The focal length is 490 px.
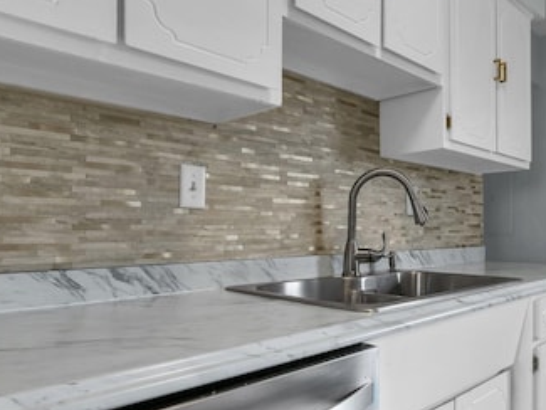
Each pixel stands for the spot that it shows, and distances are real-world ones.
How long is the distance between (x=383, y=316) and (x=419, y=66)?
3.33ft

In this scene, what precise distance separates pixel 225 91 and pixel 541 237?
8.75ft

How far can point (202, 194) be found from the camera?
1.46 metres

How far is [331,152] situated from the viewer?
1834 millimetres

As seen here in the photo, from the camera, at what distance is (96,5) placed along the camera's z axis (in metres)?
0.98

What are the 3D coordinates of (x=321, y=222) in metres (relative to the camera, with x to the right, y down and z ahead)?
(0.18, 0.07, 1.78)

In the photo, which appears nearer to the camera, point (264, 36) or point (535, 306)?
point (264, 36)

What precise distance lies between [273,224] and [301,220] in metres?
0.13

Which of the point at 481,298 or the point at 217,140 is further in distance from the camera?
the point at 217,140

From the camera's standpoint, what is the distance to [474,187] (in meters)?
2.63

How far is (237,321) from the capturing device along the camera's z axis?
0.95 metres

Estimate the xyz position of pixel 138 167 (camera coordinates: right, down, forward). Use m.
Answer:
(-0.34, -0.10, 1.36)

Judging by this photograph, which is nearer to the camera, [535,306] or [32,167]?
[32,167]

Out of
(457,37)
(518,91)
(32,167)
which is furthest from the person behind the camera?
(518,91)

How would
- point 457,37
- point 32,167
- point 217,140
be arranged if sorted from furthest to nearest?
point 457,37, point 217,140, point 32,167

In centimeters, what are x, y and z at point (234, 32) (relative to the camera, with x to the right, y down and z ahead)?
(-8, -39, 116)

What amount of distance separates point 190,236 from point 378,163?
3.04 ft

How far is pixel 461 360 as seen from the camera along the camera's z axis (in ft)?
3.99

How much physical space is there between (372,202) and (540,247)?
5.64 feet

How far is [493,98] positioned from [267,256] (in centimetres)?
120

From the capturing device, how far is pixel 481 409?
133cm

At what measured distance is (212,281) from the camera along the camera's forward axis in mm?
1450

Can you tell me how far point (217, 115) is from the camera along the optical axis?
1407mm
